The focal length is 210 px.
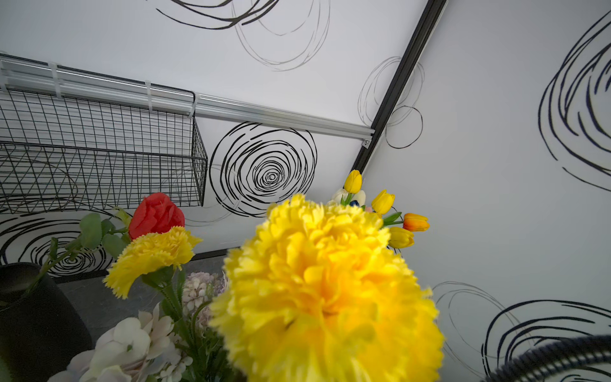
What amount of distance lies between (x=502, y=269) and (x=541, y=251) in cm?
7.5

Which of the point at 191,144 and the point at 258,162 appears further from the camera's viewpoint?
the point at 258,162

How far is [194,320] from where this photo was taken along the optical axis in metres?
0.214

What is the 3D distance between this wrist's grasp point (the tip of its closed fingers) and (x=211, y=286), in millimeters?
200

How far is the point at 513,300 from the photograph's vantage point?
1.434ft

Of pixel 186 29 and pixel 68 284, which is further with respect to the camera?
pixel 68 284

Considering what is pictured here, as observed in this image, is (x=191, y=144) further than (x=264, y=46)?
Yes

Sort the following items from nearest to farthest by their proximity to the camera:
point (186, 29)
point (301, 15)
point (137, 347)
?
point (137, 347), point (186, 29), point (301, 15)

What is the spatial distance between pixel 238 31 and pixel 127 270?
41.2 cm

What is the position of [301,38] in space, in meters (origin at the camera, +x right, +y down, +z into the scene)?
(-0.004, -0.311, 0.457)

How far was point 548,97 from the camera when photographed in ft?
1.290

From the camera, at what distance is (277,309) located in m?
0.060

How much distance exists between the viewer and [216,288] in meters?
0.258

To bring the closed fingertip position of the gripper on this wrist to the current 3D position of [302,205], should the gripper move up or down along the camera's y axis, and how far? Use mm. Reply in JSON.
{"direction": "up", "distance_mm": 46}

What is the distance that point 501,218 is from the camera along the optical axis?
17.71 inches

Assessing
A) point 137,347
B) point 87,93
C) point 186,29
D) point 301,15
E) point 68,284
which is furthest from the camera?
point 68,284

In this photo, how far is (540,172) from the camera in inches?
15.81

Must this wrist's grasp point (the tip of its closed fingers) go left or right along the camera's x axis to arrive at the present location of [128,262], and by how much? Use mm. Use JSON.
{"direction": "left", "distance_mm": 140}

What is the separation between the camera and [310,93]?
0.535m

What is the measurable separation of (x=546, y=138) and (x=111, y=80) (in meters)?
0.757

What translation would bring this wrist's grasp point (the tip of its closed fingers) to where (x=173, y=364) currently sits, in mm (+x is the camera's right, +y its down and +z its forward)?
(-118, 96, 99)

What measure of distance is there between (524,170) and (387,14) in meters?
0.440

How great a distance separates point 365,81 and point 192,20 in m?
0.427

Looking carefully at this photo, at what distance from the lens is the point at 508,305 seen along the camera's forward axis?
44.3 centimetres

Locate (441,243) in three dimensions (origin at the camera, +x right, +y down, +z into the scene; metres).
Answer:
(0.356, 0.121, 0.552)

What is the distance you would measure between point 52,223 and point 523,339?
98.8 centimetres

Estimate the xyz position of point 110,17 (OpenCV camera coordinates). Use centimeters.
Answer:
(-28.7, -24.5, 31.8)
